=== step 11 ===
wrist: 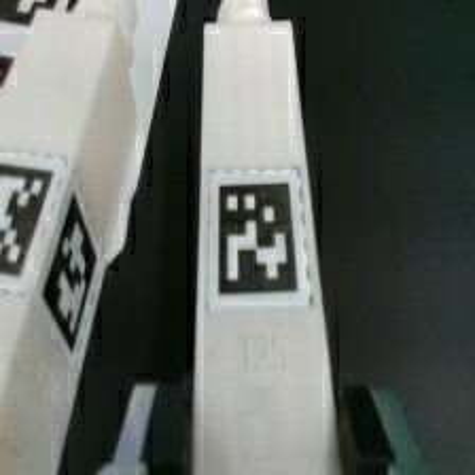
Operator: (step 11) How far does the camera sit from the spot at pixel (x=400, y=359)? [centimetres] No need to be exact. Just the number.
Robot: 11
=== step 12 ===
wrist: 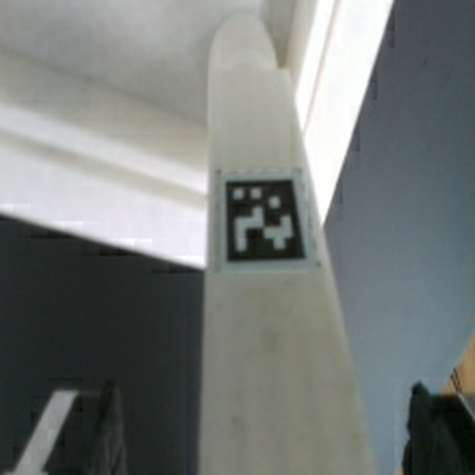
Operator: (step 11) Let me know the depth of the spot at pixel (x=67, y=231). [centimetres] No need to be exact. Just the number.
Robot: 10
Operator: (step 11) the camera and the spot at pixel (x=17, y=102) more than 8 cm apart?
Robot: yes
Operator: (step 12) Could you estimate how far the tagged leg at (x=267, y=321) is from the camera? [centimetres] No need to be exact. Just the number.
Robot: 8
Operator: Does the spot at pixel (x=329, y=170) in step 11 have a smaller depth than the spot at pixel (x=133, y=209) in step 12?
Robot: yes
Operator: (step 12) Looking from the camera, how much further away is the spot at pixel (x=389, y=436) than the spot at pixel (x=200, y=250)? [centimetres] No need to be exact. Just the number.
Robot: 13
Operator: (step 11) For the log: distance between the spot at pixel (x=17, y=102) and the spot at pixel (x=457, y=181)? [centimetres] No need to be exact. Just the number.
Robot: 16
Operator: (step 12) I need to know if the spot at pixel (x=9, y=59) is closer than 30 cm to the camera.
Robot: yes
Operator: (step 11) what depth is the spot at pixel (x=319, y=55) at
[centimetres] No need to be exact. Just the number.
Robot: 16
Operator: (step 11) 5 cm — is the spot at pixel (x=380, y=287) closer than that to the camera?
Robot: no
